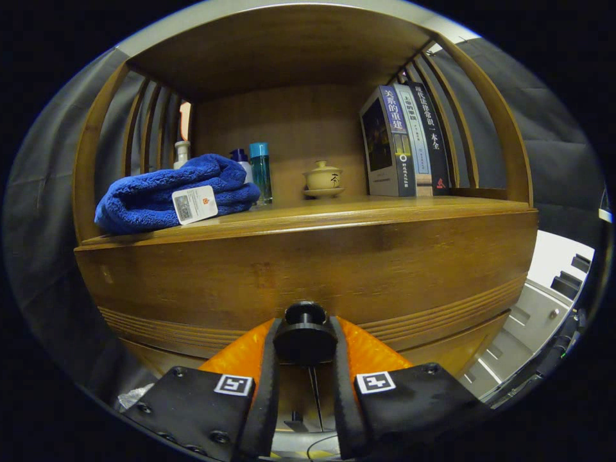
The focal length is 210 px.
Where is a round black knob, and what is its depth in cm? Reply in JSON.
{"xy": [305, 333], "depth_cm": 10.5}
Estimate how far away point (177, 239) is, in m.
0.139
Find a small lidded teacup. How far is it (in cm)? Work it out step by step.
Pixel: (323, 178)
Edges: (305, 179), (341, 179)
Apparent size = 341 - 305 = 36 px
Physical size ≈ 7.4 cm
Depth = focal length · physical size / apparent size = 210 · 7.4 / 36 = 43.2 cm
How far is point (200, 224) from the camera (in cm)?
15.5
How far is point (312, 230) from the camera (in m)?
0.141
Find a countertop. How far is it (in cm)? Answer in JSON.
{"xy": [339, 212], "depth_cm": 15.0}
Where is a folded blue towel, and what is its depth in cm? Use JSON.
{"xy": [167, 190], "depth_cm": 16.0}
